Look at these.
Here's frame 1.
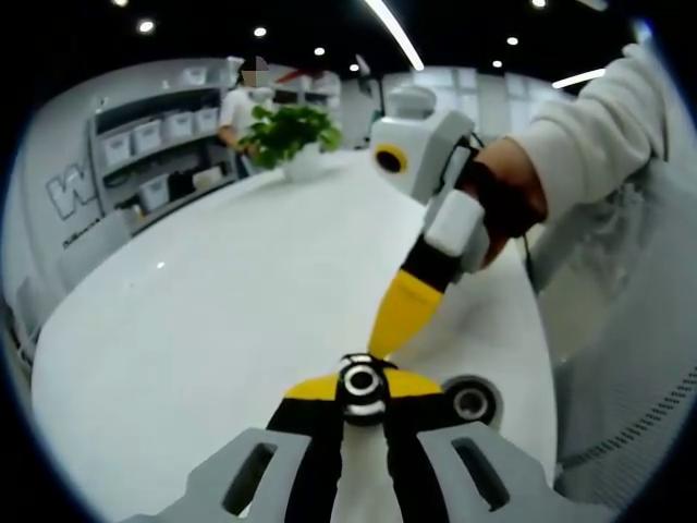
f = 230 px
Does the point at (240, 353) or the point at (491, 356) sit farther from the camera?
The point at (240, 353).
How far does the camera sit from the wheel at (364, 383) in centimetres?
About 11.9 cm.
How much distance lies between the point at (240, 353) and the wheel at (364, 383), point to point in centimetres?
About 11.1 cm.
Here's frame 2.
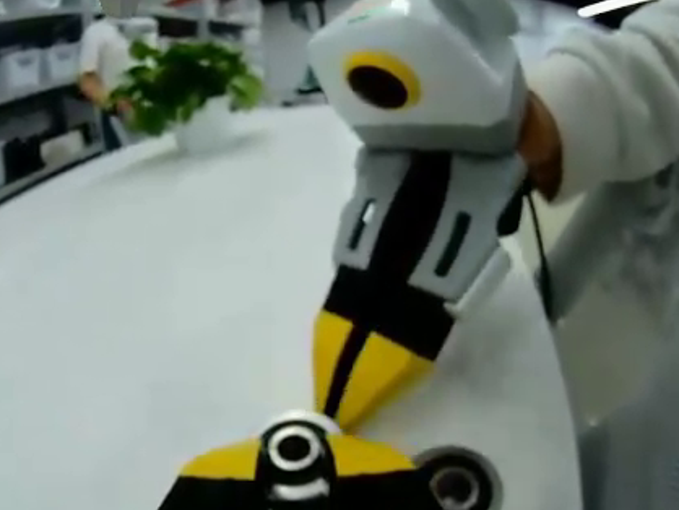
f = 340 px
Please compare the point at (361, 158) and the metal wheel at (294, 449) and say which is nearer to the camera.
The metal wheel at (294, 449).
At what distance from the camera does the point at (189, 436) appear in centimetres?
About 13.6 cm.
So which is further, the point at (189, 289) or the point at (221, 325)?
The point at (189, 289).
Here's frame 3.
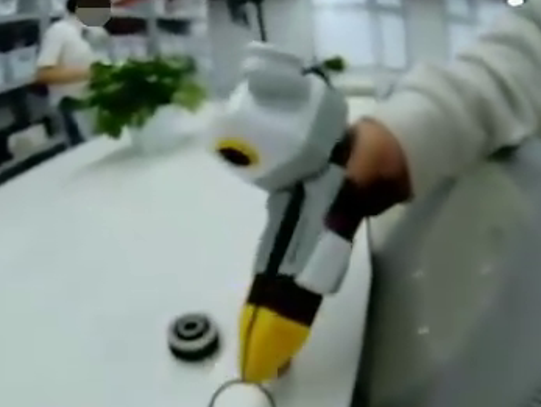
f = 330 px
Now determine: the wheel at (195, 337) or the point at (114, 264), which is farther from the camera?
The point at (114, 264).
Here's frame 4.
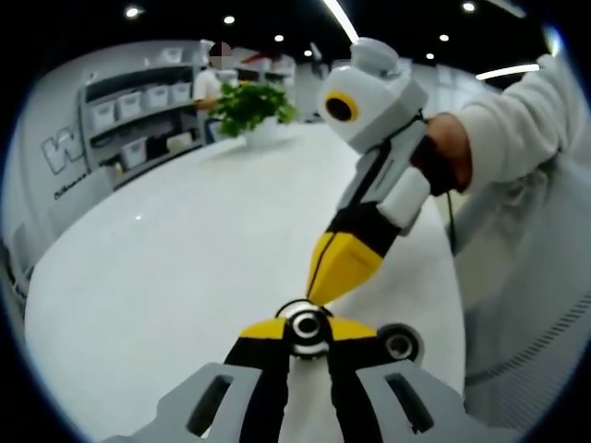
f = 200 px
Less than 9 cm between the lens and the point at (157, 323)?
No.
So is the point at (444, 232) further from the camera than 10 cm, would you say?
Yes.
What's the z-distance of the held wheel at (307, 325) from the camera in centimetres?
About 12.3 cm.
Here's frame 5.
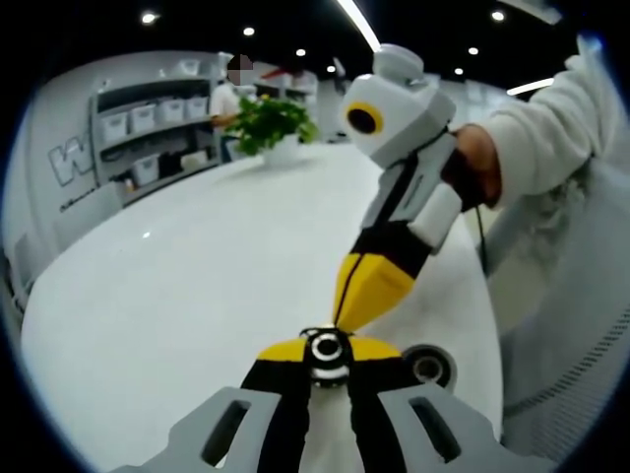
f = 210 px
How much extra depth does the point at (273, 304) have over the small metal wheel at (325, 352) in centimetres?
About 6.5 cm.
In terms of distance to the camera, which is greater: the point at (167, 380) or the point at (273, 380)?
The point at (167, 380).
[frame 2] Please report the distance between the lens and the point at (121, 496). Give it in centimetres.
About 10.0 cm.
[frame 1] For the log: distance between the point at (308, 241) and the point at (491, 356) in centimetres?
About 27.2 cm.
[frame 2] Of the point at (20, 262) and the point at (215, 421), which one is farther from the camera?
The point at (20, 262).
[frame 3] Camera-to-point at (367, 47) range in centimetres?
About 450.0 cm.
